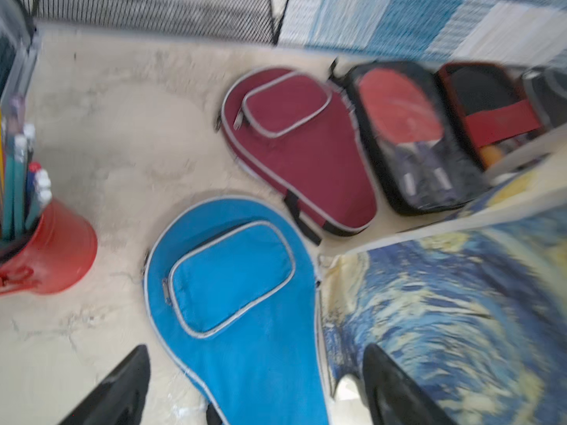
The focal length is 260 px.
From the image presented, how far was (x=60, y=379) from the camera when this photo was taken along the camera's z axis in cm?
24.8

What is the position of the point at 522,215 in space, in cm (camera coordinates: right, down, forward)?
(14.2, 0.2, 17.2)

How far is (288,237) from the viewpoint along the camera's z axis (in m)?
0.33

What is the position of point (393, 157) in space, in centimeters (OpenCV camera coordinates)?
(16.8, -8.1, 42.1)

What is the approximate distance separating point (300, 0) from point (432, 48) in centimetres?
31.5

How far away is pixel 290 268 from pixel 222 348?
0.11 metres

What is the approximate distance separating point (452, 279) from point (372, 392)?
149 mm

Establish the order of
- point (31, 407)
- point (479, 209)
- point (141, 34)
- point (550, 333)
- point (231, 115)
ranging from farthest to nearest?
point (141, 34) > point (231, 115) > point (31, 407) > point (479, 209) > point (550, 333)

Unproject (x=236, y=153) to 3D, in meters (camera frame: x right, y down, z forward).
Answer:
(-0.069, -0.080, 0.368)

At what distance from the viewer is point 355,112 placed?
46.1cm

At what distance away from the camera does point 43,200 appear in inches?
6.91

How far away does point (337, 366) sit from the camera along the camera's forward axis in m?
0.32

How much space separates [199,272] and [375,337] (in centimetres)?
18.7

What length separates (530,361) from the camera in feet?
0.55

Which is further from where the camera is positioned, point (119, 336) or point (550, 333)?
point (119, 336)

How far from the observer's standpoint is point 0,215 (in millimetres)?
188

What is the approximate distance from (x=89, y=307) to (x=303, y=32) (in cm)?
55.2

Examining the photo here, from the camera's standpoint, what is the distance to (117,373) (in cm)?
7.4

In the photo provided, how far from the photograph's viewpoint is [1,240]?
0.623 feet

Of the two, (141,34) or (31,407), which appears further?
(141,34)

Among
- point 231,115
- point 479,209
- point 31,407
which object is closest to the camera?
point 479,209

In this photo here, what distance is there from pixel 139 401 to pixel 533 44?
34.79 inches

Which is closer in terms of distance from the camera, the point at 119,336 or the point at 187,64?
the point at 119,336
